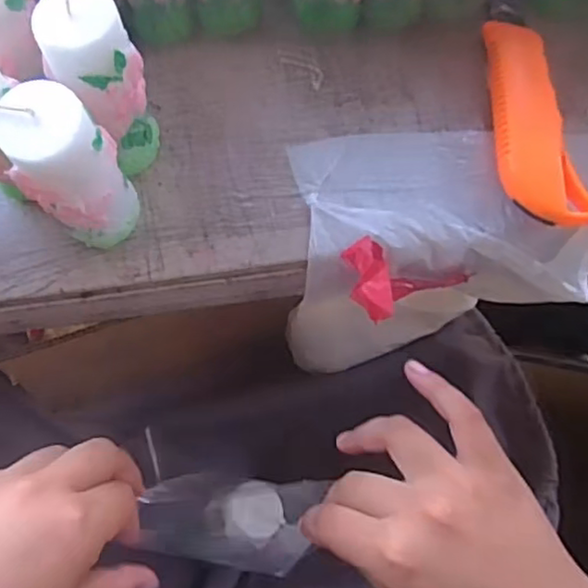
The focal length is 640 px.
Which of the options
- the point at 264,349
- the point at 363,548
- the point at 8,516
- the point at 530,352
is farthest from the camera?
the point at 530,352

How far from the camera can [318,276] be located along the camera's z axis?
0.363m

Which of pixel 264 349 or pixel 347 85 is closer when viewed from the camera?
pixel 347 85

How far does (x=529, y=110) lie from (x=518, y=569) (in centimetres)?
22.9

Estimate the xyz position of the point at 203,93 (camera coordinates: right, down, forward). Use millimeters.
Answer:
(-54, -120, 371)

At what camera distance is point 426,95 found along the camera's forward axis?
0.382 m

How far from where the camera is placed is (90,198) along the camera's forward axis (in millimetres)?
282

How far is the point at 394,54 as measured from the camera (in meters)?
0.391

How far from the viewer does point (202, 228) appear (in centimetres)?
34.9

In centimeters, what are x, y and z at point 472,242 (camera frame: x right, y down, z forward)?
(9.4, -2.9, 35.6)

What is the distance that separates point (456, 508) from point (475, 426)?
1.79 inches

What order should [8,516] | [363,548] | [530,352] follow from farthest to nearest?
[530,352]
[363,548]
[8,516]

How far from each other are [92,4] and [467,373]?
351mm

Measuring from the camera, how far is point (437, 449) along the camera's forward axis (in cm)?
30.5

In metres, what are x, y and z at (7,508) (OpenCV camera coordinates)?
(-0.113, 0.083, 0.249)

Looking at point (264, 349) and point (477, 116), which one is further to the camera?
point (264, 349)

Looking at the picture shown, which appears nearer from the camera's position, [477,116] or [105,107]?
[105,107]

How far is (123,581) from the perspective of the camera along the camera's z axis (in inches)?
11.81

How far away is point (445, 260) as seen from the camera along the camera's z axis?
364 mm

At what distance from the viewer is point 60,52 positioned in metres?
0.264

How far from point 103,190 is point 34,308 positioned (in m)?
0.097

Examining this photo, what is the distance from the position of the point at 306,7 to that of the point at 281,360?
0.277m

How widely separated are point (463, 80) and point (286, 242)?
14.7 centimetres
